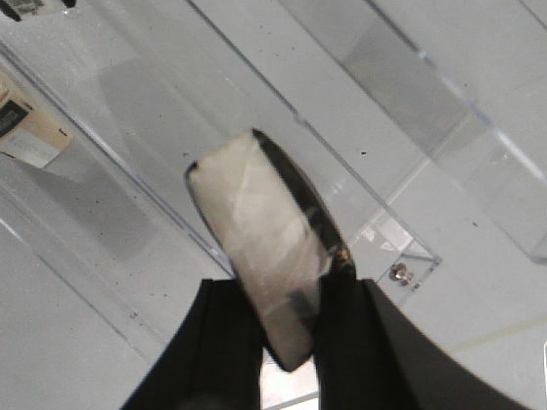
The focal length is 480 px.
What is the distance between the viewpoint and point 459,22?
0.945 ft

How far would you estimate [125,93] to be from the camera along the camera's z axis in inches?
9.87

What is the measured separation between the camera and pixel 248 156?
4.34 inches

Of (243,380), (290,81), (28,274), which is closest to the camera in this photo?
(243,380)

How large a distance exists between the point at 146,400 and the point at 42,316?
0.612 ft

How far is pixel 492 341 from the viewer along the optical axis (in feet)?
0.915

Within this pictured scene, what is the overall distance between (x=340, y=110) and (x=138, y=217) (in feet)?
0.410

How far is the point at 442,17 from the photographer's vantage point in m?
0.286

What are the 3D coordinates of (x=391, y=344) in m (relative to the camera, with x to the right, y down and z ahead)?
(0.021, 0.025, 0.087)

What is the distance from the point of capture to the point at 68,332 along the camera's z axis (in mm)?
240

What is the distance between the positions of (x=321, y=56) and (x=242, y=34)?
4.6 cm

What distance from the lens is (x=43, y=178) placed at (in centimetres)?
24.2

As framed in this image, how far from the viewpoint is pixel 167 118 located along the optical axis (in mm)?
254

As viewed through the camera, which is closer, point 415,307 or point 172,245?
point 172,245

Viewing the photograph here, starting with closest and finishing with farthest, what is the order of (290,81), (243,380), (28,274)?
(243,380)
(28,274)
(290,81)

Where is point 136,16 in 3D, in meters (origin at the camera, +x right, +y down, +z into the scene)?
(-0.072, -0.100, 0.254)

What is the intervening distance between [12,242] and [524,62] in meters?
0.305

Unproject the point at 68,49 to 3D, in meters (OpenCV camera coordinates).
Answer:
(-0.105, -0.080, 0.247)

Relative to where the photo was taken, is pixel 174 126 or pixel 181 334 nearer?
pixel 181 334

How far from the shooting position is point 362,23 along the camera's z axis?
0.277m

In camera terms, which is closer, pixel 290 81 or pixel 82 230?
pixel 82 230

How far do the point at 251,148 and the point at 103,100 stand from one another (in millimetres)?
165

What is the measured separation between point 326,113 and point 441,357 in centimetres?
20.0
